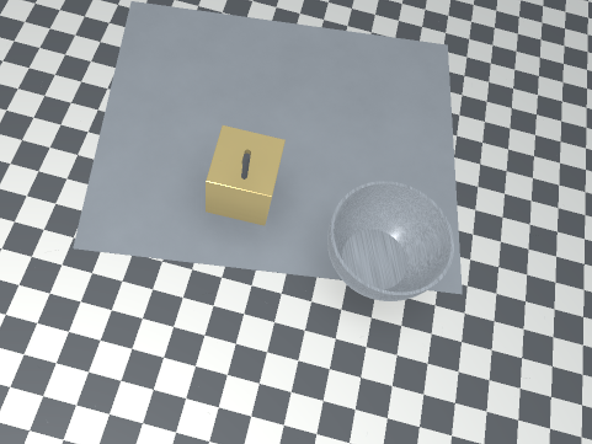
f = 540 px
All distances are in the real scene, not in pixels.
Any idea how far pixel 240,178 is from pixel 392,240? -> 16.3 cm
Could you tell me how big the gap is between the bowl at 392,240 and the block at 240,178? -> 5.6 cm
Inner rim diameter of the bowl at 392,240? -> 10.4 cm
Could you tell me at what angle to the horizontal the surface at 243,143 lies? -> 1 deg
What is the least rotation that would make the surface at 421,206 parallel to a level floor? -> 84 deg
